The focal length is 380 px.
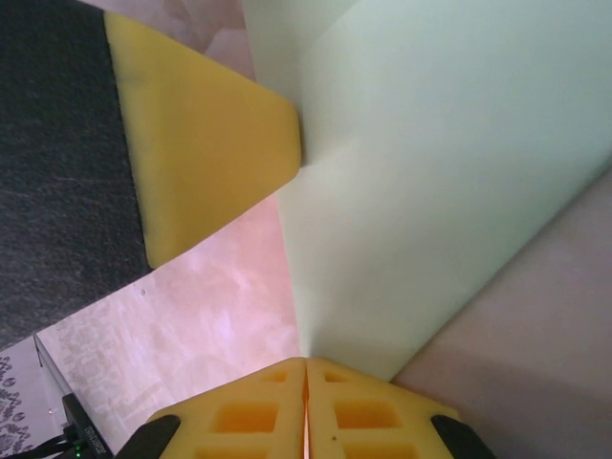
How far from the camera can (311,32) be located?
0.248 ft

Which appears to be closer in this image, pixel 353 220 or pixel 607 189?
pixel 607 189

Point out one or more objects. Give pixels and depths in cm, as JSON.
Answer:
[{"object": "sheet", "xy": [449, 172], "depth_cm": 6.1}]

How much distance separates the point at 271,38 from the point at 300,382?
0.075 metres

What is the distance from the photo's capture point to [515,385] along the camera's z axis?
61 mm

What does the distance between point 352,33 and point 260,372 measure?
0.230 ft

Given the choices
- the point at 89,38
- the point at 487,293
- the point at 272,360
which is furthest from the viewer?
the point at 272,360

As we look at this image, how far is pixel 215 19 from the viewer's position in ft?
0.318

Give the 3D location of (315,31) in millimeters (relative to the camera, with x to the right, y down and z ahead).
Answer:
(2, -41, 75)

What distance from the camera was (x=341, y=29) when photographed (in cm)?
7.0

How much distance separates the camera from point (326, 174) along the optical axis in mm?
80

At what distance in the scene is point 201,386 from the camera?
0.491 feet

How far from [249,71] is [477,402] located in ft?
0.284

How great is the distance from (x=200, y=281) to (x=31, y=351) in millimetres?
525

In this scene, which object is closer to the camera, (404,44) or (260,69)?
(404,44)

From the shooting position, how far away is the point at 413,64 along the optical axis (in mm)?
61

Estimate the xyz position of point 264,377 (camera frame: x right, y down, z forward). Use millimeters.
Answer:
(-9, 30, 79)

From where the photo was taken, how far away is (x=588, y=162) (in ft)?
0.159
